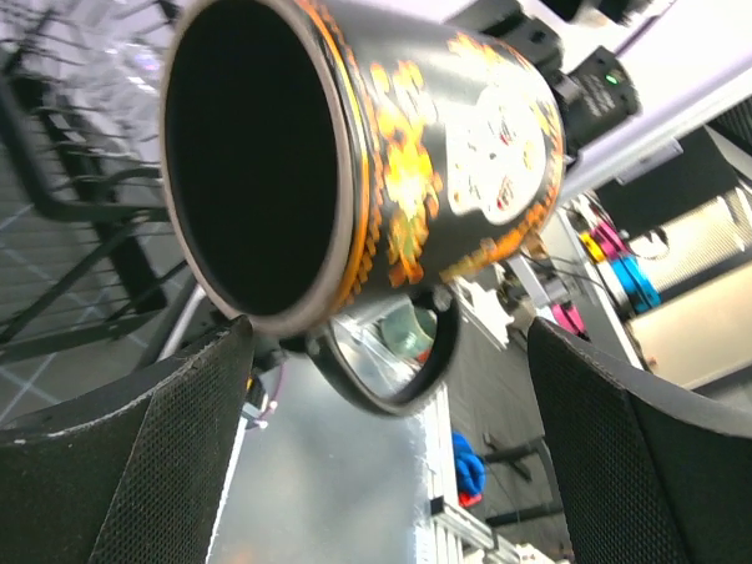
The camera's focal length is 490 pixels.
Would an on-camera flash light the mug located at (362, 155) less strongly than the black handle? no
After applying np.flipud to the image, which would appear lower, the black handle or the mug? the mug
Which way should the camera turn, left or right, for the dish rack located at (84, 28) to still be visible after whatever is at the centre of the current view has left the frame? left
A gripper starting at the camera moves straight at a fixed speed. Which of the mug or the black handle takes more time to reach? the black handle
